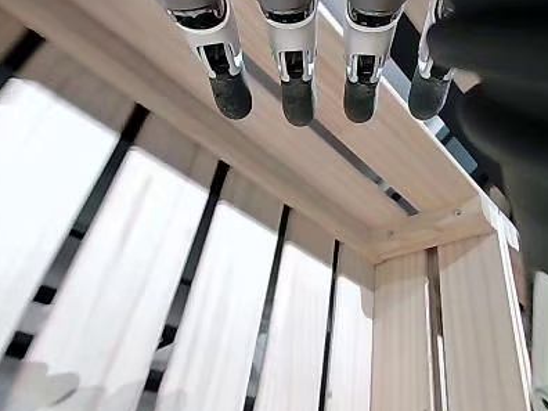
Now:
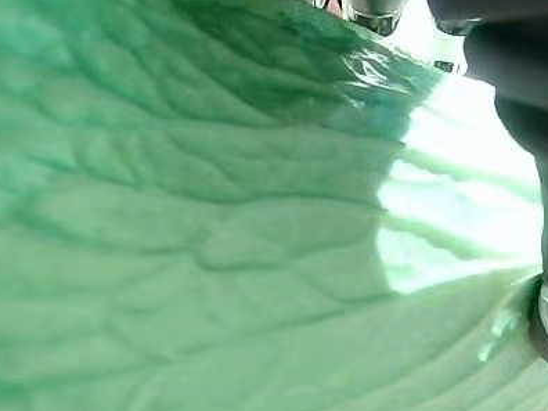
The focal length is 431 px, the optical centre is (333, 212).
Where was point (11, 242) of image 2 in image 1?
out of view
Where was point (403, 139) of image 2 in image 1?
out of view
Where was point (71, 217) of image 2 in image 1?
out of view
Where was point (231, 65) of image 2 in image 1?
out of view
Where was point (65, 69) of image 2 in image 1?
out of view
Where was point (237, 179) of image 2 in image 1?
out of view
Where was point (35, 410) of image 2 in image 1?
out of view
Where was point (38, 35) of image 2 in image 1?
out of view
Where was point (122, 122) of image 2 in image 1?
out of view
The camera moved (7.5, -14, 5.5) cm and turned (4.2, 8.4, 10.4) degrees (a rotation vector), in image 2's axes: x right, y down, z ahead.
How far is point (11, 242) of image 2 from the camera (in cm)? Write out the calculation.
In image 1: out of view, so can't triangulate
Estimated depth ~ 7.1 cm
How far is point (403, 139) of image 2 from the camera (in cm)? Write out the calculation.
In image 1: out of view, so can't triangulate
Estimated depth ~ 10.6 cm
